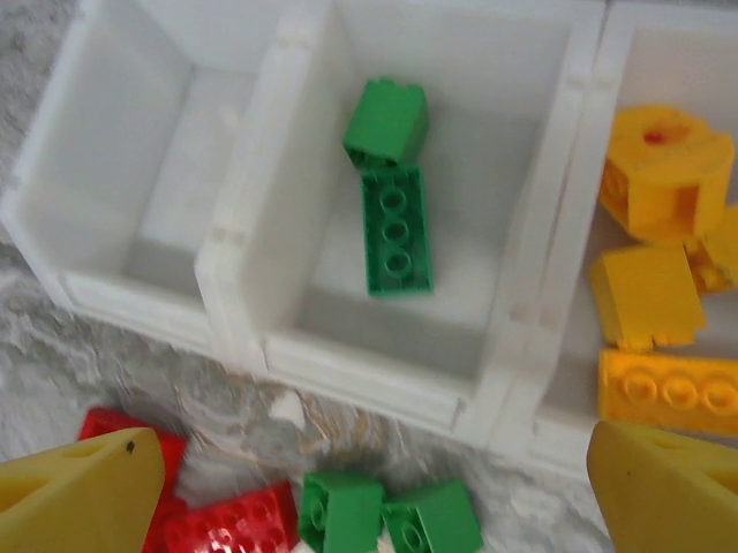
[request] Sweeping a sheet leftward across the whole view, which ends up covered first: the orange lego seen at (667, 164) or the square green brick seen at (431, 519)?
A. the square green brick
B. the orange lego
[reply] B
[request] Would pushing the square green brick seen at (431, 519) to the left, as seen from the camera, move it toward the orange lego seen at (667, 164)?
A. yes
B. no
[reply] B
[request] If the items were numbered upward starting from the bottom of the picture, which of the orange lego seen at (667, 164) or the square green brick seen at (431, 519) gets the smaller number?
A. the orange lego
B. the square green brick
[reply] B
